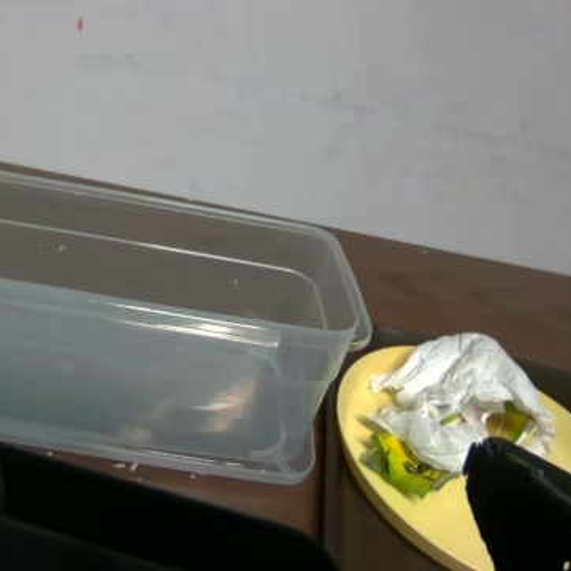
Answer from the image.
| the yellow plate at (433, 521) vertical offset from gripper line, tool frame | Down by 16.9 cm |
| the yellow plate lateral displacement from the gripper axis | Right by 11.3 cm |
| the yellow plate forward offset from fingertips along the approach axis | 12.7 cm |
